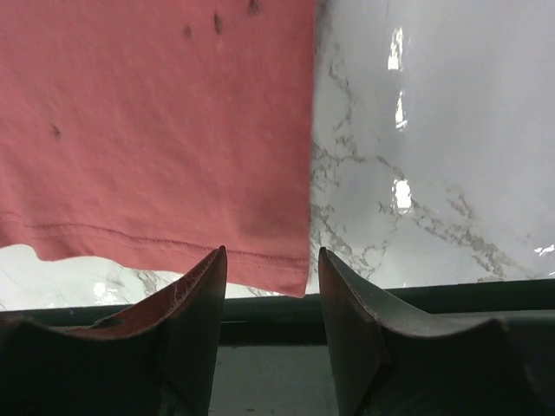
The sleeve hem at column 156, row 243: more than 32cm from the lens or not? Yes or no?
Answer: no
What's the as-the-crow-flies distance from the sleeve hem at column 156, row 243 to pixel column 305, row 49?
Answer: Approximately 11.9cm.
Please verify whether the lens is less than 40cm from pixel column 101, row 151. Yes or no?
Answer: yes
camera to pixel column 263, row 261 distance pls
Answer: It's 17.1cm away.
